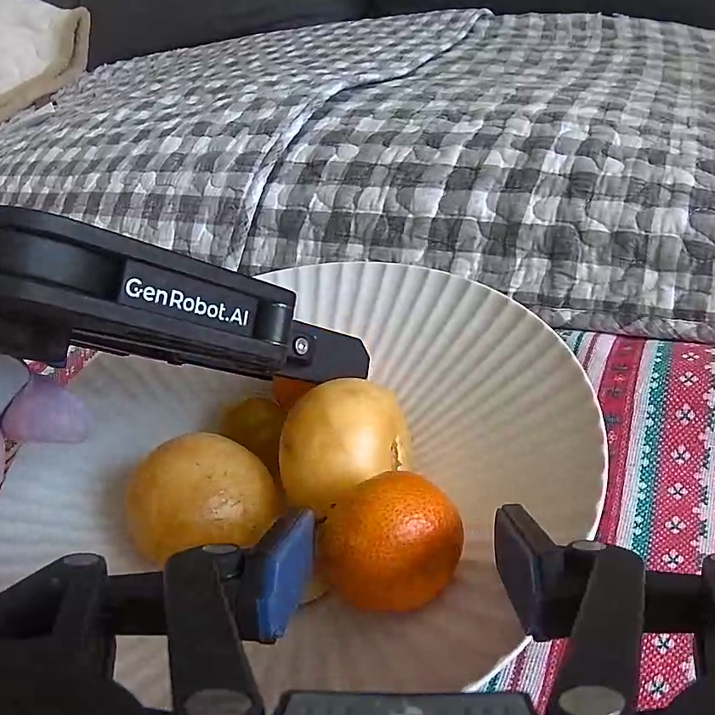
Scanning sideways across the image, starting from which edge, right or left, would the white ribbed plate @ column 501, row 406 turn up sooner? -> Right
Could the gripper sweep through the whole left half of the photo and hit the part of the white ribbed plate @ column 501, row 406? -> No
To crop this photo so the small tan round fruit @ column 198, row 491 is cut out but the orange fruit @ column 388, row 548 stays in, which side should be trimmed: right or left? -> Left
